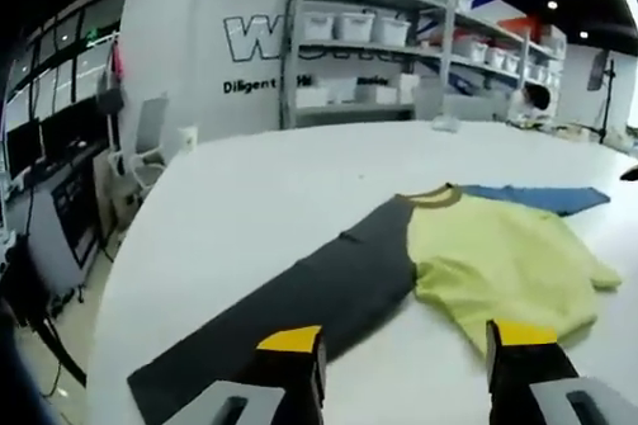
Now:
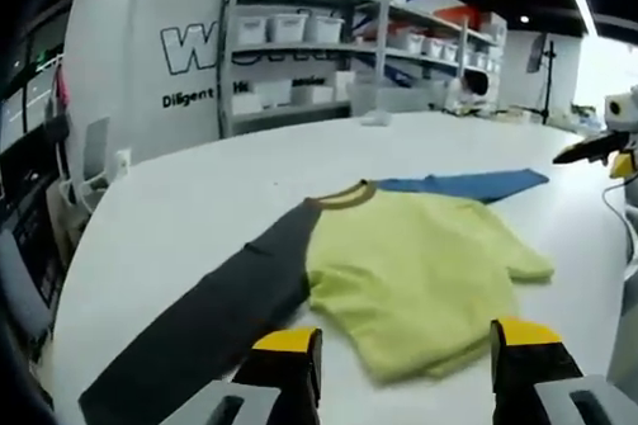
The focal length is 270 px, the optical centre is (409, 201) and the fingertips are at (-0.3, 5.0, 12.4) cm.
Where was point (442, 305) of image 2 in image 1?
[537, 303]
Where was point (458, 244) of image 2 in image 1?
[544, 250]
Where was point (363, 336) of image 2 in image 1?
[471, 326]
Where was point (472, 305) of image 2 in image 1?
[564, 305]
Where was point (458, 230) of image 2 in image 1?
[542, 238]
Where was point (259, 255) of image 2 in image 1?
[358, 244]
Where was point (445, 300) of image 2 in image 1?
[539, 299]
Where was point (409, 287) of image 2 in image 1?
[506, 285]
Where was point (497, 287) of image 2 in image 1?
[581, 291]
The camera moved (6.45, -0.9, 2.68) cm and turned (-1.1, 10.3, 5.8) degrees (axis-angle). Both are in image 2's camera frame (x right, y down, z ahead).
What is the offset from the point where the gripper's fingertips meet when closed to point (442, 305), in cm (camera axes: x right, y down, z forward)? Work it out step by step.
Match in image 1: (537, 303)
Lens distortion: too large to triangulate
Estimated depth ~ 23.4 cm
Right of the camera ~ 3.0 cm
Down from the camera ~ 9.6 cm
Offset = (right, down, depth) - fingertips = (3.0, 9.6, 23.4) - (-0.3, 5.0, 12.4) = (3.3, 4.6, 11.0) cm
Is that point where the fingertips would close? no
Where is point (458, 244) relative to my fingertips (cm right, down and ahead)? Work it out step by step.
Match in image 1: (544, 250)
Lens distortion: too large to triangulate
Estimated depth ~ 32.1 cm
Right of the camera ~ 6.0 cm
Down from the camera ~ 5.2 cm
Offset = (right, down, depth) - fingertips = (6.0, 5.2, 32.1) - (-0.3, 5.0, 12.4) = (6.3, 0.2, 19.7) cm
Is that point where the fingertips would close? no
